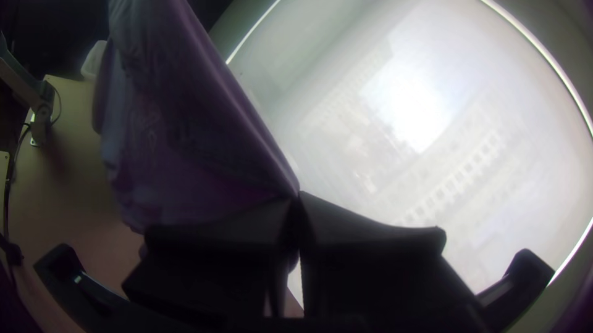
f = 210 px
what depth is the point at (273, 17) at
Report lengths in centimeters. The point at (273, 17) sits about 106.1cm away.
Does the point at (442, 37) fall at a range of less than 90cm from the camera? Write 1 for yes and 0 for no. 1
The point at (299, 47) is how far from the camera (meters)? Around 0.921m.
